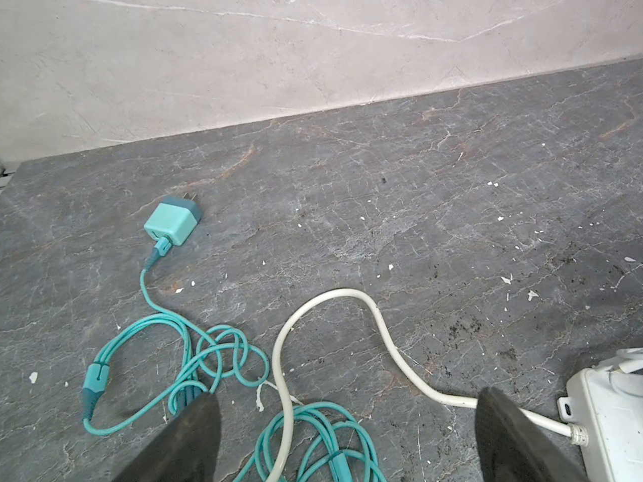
Input: Tell me the distance from the viewpoint to the point at x=114, y=356. Report lengths in m. Answer in JSON.
Output: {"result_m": 0.328}
Input: Tell me the distance from the viewpoint to the point at x=298, y=5. Report lengths in m. Answer in JSON.
Output: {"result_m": 0.451}
Input: Tell me the distance from the viewpoint to the point at x=406, y=111. Report lengths in m. Answer in JSON.
Output: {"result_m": 0.505}
